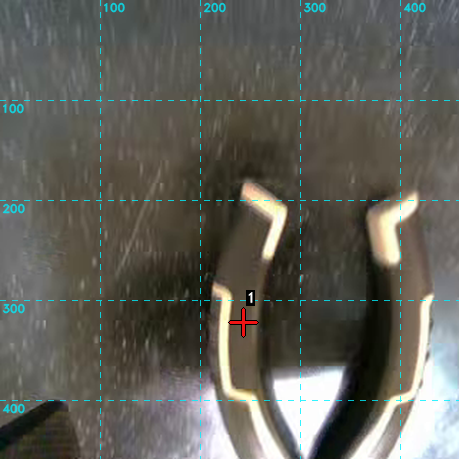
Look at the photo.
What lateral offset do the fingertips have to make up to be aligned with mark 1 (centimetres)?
1.2 cm left
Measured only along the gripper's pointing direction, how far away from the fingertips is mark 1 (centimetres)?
2.1 cm
